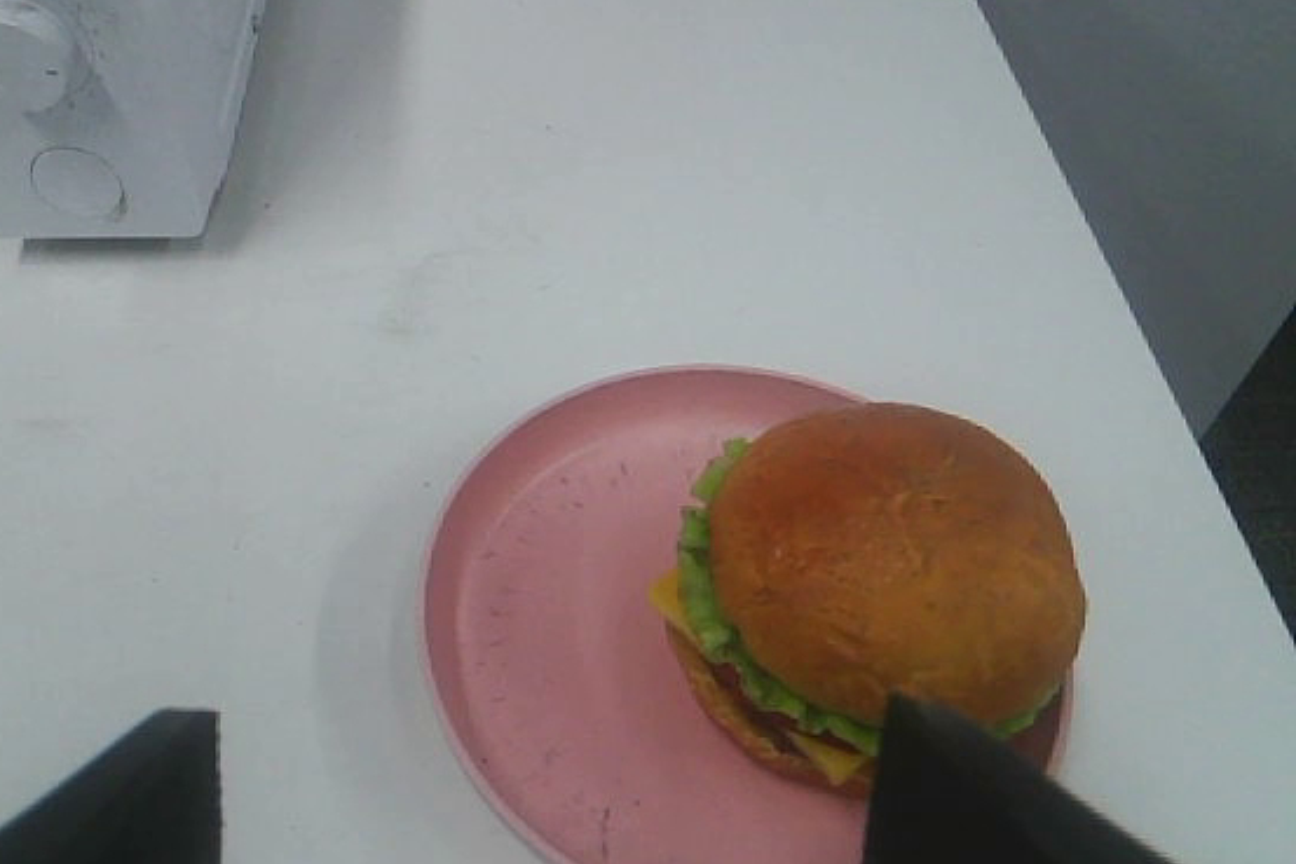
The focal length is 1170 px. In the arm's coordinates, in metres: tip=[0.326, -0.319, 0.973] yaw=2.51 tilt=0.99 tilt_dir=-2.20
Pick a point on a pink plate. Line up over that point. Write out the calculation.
Pink plate: at (549, 649)
Spot straight below the gripper: below the picture
Offset right in the picture ~ 0.008 m
Offset up in the picture ~ 0.140 m
Picture right, in the arm's axes = (cos(yaw), sin(yaw)) = (cos(2.51), sin(2.51)) = (-0.807, 0.590)
Picture up, in the arm's axes = (-sin(yaw), cos(yaw)) = (-0.590, -0.807)
Move = offset right * picture right + offset up * picture up = 0.008 * (-0.807, 0.590) + 0.140 * (-0.590, -0.807) = (-0.089, -0.108) m
Goal = tip + move = (0.326, -0.319) + (-0.089, -0.108) = (0.237, -0.427) m
Length of the move = sqrt((-0.089)**2 + (-0.108)**2) = 0.140 m
Lined up already (within 0.02 m)? 0.140 >= 0.02, so no
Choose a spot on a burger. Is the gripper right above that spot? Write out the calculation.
Burger: at (880, 581)
Spot straight below the gripper: below the picture
Offset right in the picture ~ 0.092 m
Offset up in the picture ~ 0.113 m
Picture right, in the arm's axes = (cos(yaw), sin(yaw)) = (cos(2.51), sin(2.51)) = (-0.807, 0.590)
Picture up, in the arm's axes = (-sin(yaw), cos(yaw)) = (-0.590, -0.807)
Move = offset right * picture right + offset up * picture up = 0.092 * (-0.807, 0.590) + 0.113 * (-0.590, -0.807) = (-0.141, -0.037) m
Goal = tip + move = (0.326, -0.319) + (-0.141, -0.037) = (0.185, -0.356) m
Length of the move = sqrt((-0.141)**2 + (-0.037)**2) = 0.146 m
Lined up (within 0.02 m)? 0.146 >= 0.02, so no
